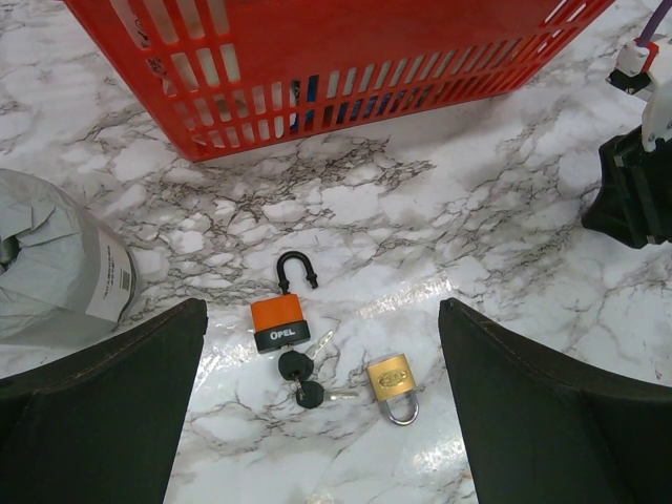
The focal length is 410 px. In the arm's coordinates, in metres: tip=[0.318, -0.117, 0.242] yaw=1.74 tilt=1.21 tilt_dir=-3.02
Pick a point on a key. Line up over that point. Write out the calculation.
Key: at (313, 393)
Going straight down, the gripper lands at: (298, 359)
Offset right in the image ≈ 0.015 m
Offset up in the image ≈ -0.027 m
Image right, in the arm's axes = (cos(yaw), sin(yaw)) = (cos(1.74), sin(1.74)) = (-0.168, 0.986)
Image up, in the arm's axes = (-sin(yaw), cos(yaw)) = (-0.986, -0.168)
Move = offset right × image right + offset up × image up = 0.015 × (-0.168, 0.986) + (-0.027) × (-0.986, -0.168) = (0.024, 0.019) m
Target = tip + move = (0.318, -0.117) + (0.024, 0.019) = (0.342, -0.098) m
Length of the move = √(0.024² + 0.019²) = 0.031 m
Already lined up (within 0.02 m)? 0.031 ≥ 0.02, so no
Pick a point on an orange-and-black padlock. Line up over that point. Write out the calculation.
Orange-and-black padlock: at (280, 326)
Going straight down, the gripper lands at: (298, 359)
Offset right in the image ≈ -0.015 m
Offset up in the image ≈ 0.026 m
Image right, in the arm's axes = (cos(yaw), sin(yaw)) = (cos(1.74), sin(1.74)) = (-0.168, 0.986)
Image up, in the arm's axes = (-sin(yaw), cos(yaw)) = (-0.986, -0.168)
Move = offset right × image right + offset up × image up = -0.015 × (-0.168, 0.986) + 0.026 × (-0.986, -0.168) = (-0.023, -0.019) m
Target = tip + move = (0.318, -0.117) + (-0.023, -0.019) = (0.295, -0.136) m
Length of the move = √((-0.023)² + (-0.019)²) = 0.030 m
Already lined up (within 0.02 m)? 0.030 ≥ 0.02, so no
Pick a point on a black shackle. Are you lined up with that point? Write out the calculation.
Black shackle: at (292, 254)
Going straight down, the gripper lands at: (298, 359)
Offset right in the image ≈ -0.008 m
Offset up in the image ≈ 0.095 m
Image right, in the arm's axes = (cos(yaw), sin(yaw)) = (cos(1.74), sin(1.74)) = (-0.168, 0.986)
Image up, in the arm's axes = (-sin(yaw), cos(yaw)) = (-0.986, -0.168)
Move = offset right × image right + offset up × image up = -0.008 × (-0.168, 0.986) + 0.095 × (-0.986, -0.168) = (-0.092, -0.024) m
Target = tip + move = (0.318, -0.117) + (-0.092, -0.024) = (0.226, -0.141) m
Length of the move = √((-0.092)² + (-0.024)²) = 0.095 m
Lined up (within 0.02 m)? 0.095 ≥ 0.02, so no
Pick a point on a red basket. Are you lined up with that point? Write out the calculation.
Red basket: at (253, 74)
Going straight down, the gripper lands at: (298, 359)
Offset right in the image ≈ -0.042 m
Offset up in the image ≈ 0.186 m
Image right, in the arm's axes = (cos(yaw), sin(yaw)) = (cos(1.74), sin(1.74)) = (-0.168, 0.986)
Image up, in the arm's axes = (-sin(yaw), cos(yaw)) = (-0.986, -0.168)
Move = offset right × image right + offset up × image up = -0.042 × (-0.168, 0.986) + 0.186 × (-0.986, -0.168) = (-0.176, -0.073) m
Target = tip + move = (0.318, -0.117) + (-0.176, -0.073) = (0.142, -0.190) m
Length of the move = √((-0.176)² + (-0.073)²) = 0.191 m
Lined up (within 0.02 m)? 0.191 ≥ 0.02, so no
